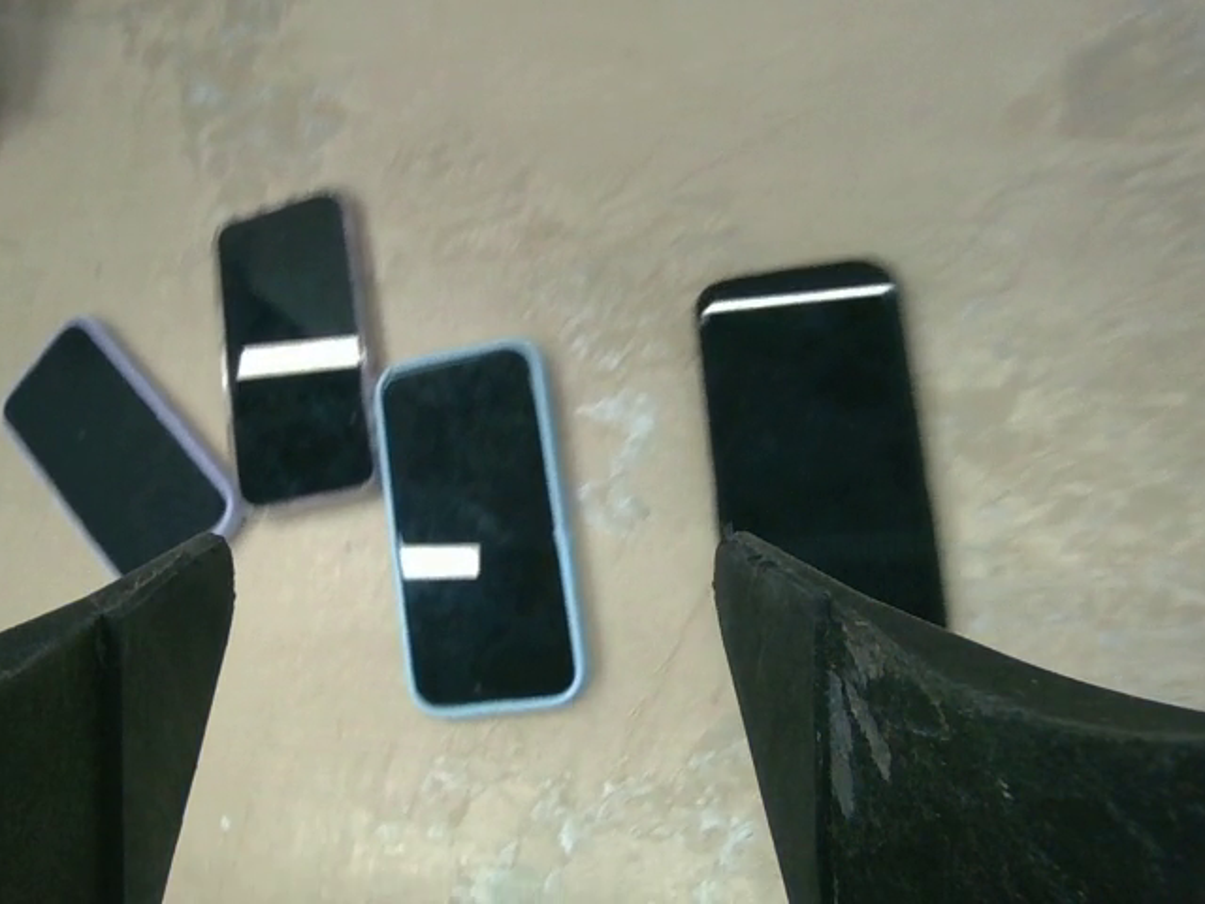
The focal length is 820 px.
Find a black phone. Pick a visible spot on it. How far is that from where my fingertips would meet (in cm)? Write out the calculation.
Where the fingertips would meet: pixel (473, 549), depth ~ 15.0 cm
Black phone: pixel (818, 469), depth ~ 30.3 cm
Ahead = object depth - fingertip depth = 30.3 - 15.0 = 15.3 cm
Right of the fingertips ~ 12.6 cm
Down from the fingertips ~ -1.4 cm
Total distance = sqrt(ahead**2 + right**2 + down**2) = sqrt(15.3**2 + 12.6**2 + (-1.4)**2) = 19.9 cm
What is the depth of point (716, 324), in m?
0.321
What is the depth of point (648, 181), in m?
0.347
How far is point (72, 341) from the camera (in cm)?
42.1
